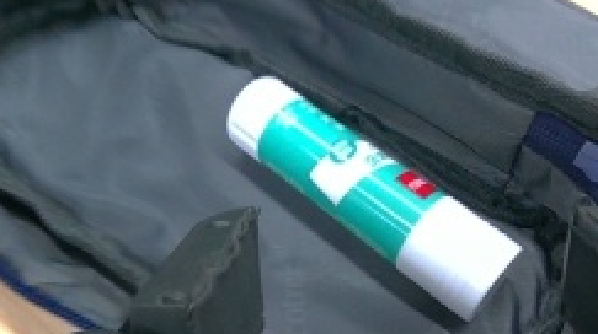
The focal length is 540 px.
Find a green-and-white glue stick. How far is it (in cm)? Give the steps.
Pixel: (372, 195)
Edges: (342, 225), (391, 157)
Span in pixels = sqrt((391 - 342)^2 + (225 - 157)^2) = 84 px
Real span ≈ 2.4 cm
Distance = focal length * real span / span in pixels = 540 * 2.4 / 84 = 15.4 cm
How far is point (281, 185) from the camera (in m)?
0.17
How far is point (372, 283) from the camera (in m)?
0.16
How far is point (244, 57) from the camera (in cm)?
19.9
